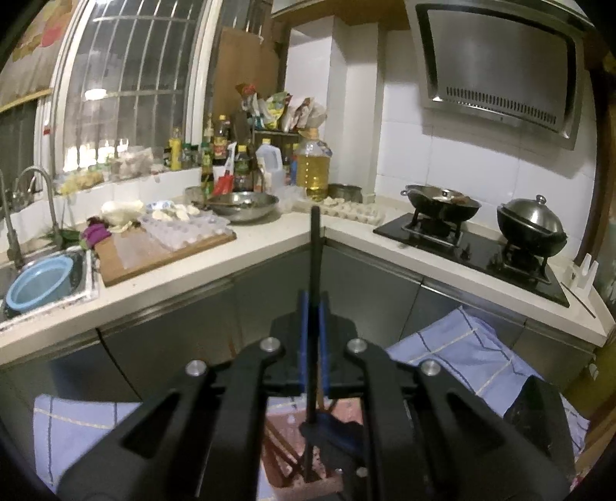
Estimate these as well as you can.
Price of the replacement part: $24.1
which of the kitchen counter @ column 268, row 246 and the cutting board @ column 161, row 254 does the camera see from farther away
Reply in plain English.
Ranking the kitchen counter @ column 268, row 246 and the cutting board @ column 161, row 254 by depth, the farther comes out as the kitchen counter.

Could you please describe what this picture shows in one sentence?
A black gripper is seen over a cloth-covered surface with a pink container, in a kitchen with a sink, a cluttered counter, a stove with two pans and a range hood.

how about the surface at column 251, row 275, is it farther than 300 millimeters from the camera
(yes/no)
Yes.

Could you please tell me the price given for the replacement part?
$24.1

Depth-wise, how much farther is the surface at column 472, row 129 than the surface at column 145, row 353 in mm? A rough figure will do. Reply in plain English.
The front-to-back separation from the surface at column 145, row 353 back to the surface at column 472, row 129 is 402 millimeters.

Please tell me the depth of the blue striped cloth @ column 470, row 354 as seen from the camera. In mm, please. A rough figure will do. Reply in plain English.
The camera is separated from the blue striped cloth @ column 470, row 354 by 421 millimeters.

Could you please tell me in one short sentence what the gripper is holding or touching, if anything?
A dark upright stick-like shape is at the gripper's centre, but it isn't clear whether it is being held.

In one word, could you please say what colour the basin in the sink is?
Blue

